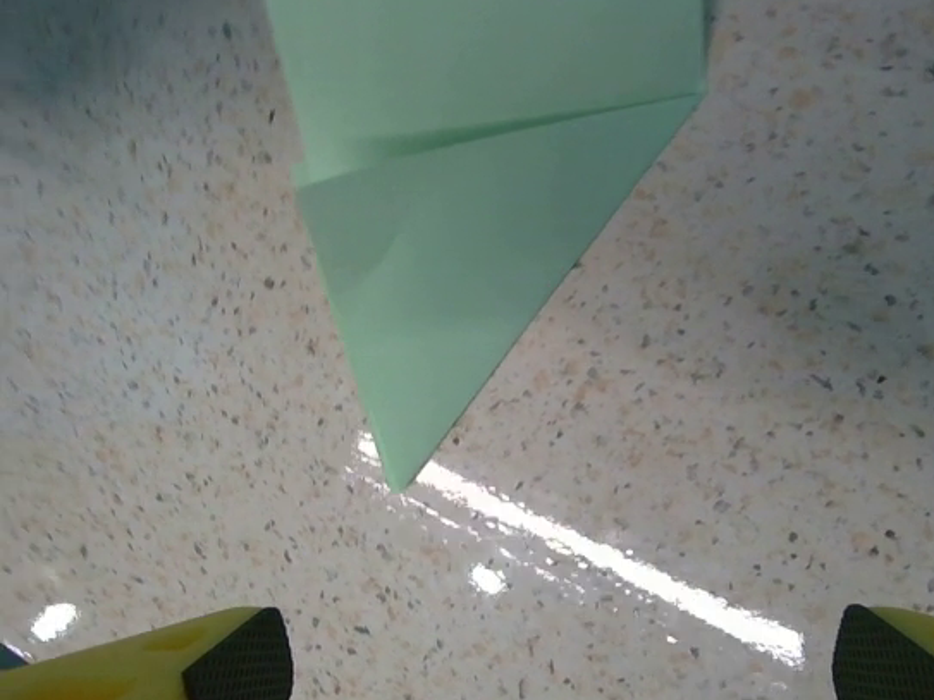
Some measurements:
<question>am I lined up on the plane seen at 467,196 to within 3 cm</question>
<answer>No</answer>
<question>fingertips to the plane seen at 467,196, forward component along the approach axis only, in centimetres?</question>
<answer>11.3 cm.</answer>
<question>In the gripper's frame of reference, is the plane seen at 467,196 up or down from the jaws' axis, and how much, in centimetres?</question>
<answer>4.0 cm up.</answer>
